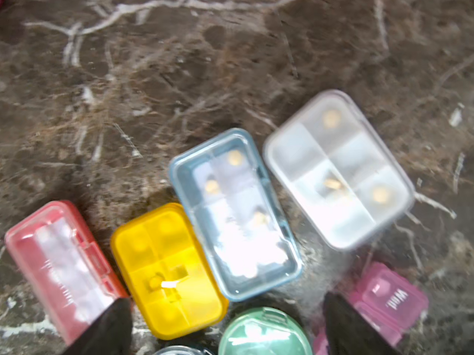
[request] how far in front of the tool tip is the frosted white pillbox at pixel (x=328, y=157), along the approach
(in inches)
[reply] Approximately 3.8 inches
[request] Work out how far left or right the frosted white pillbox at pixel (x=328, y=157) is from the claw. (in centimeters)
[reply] 6.7 centimeters to the right
